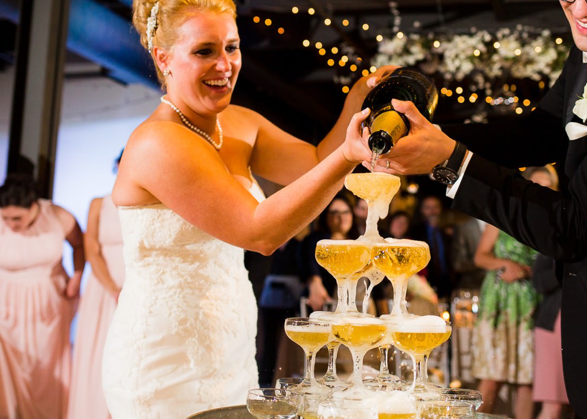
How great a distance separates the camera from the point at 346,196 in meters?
6.17

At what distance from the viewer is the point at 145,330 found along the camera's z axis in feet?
6.95

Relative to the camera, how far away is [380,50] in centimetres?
800

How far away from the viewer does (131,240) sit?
214 centimetres

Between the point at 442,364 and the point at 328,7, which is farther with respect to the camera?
the point at 328,7

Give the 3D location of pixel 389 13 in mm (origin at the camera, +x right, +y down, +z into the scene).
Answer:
(986, -2004, 8004)

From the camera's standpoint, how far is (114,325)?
2204 millimetres

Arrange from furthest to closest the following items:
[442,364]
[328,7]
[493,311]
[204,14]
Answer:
[328,7], [442,364], [493,311], [204,14]

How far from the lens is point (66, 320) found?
5101 millimetres

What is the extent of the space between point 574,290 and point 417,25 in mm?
6649

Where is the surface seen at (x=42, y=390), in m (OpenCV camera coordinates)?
(-1.53, 1.11, 5.01)

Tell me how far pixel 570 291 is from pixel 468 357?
4.11 m

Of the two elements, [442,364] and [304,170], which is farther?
[442,364]

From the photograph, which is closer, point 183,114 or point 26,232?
point 183,114

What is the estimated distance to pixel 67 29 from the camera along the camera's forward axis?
5518 millimetres

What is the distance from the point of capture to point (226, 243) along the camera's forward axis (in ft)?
7.17

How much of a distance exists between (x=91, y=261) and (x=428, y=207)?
4.04 meters

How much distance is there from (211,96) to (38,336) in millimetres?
3358

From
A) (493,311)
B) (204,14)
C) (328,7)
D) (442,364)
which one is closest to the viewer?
(204,14)

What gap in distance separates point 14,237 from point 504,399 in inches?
130

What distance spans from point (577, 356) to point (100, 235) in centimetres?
368

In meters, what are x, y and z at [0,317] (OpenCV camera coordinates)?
(-1.79, 0.65, 4.98)

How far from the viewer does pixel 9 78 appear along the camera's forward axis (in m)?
9.94
